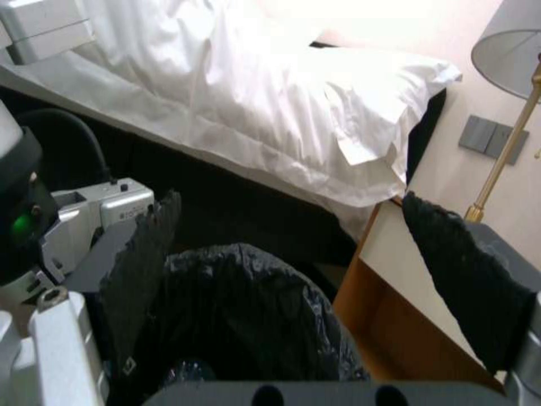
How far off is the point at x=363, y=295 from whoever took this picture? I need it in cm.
The camera is 89.0 centimeters from the point at x=363, y=295.
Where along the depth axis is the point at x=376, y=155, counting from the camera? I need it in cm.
61.6 centimeters.
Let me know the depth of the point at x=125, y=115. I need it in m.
Approximately 0.358 meters.
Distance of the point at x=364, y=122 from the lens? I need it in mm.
Approximately 611 millimeters.
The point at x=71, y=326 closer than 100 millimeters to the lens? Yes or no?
yes
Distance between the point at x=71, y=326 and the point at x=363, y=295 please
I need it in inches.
It comes to 36.1 inches.
